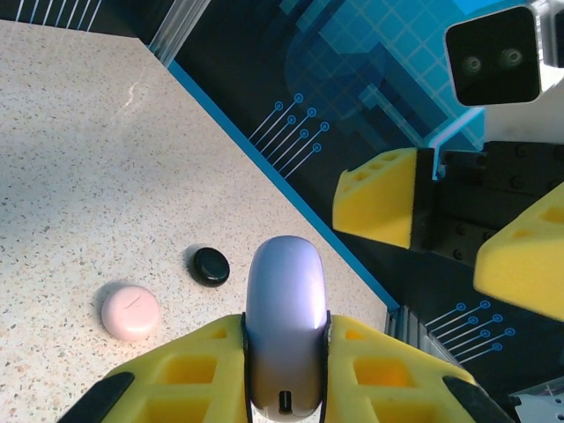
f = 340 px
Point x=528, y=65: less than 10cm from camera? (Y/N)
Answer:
N
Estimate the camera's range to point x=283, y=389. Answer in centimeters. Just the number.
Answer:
7.5
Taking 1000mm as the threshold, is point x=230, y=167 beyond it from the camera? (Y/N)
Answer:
N
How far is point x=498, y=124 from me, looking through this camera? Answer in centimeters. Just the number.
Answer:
16.9
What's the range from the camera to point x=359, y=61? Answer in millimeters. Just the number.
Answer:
593
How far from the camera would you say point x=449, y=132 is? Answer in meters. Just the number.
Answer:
0.581
